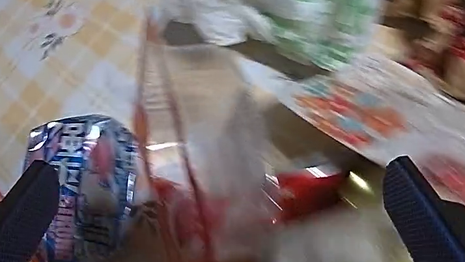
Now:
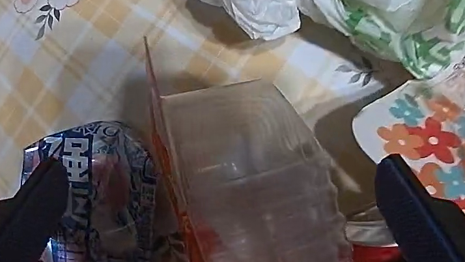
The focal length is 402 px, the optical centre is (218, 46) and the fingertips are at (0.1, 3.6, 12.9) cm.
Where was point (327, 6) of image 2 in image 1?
[260, 24]
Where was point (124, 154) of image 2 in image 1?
[112, 133]
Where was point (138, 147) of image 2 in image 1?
[123, 130]
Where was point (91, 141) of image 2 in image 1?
[86, 125]
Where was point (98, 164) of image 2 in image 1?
[90, 141]
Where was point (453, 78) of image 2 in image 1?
[356, 74]
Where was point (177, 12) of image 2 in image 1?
[156, 40]
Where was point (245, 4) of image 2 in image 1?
[203, 16]
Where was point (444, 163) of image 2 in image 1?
[346, 119]
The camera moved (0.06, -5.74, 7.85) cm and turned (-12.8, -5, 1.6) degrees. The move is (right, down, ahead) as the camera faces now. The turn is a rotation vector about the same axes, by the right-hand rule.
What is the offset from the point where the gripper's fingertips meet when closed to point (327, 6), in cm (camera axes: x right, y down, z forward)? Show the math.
Same point in image 1: (260, 24)
Lens distortion: small
Without the rotation = (260, 24) rotated by (12.8, 5, -1.6) degrees = (296, -72)
Shift in y = -72 − 6 = -78 px
Pixels from centre = -72 − 46 = -118 px
Depth = (focal length × move down − pixels from centre × move ahead) / shift = (402 × (-5.74) − (-118) × 7.85) / (-78) = (-2307.48 − (-926.3)) / (-78) = -1381.18 / (-78) = 17.7 cm
Right of the camera = (x − centre x) × depth / focal length = (327 − 218) × 17.7 / 402 = 4.8 cm
Down from the camera = (y − centre y) × depth / focal length = (6 − 46) × 17.7 / 402 = -1.8 cm
Offset = (right, down, depth) − fingertips = (4.8, -1.8, 17.7) − (0.1, 3.6, 12.9) = (4.7, -5.4, 4.8) cm
If I closed now, would that point be between the fingertips? no
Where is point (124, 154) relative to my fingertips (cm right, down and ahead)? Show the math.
Same point in image 1: (112, 133)
Lens distortion: small
Without the rotation = (112, 133) rotated by (12.8, 5, -1.6) degrees = (152, 43)
Shift in y = 43 − 154 = -111 px
Pixels from centre = 43 − 46 = -3 px
Depth = (focal length × move down − pixels from centre × move ahead) / shift = (402 × (-5.74) − (-3) × 7.85) / (-111) = (-2307.48 − (-23.55)) / (-111) = -2283.93 / (-111) = 20.6 cm
Right of the camera ≈ -5.1 cm
Down from the camera ≈ 5.8 cm
Offset = (right, down, depth) − fingertips = (-5.1, 5.8, 20.6) − (0.1, 3.6, 12.9) = (-5.2, 2.2, 7.7) cm
If I closed now, would that point be between the fingertips? no
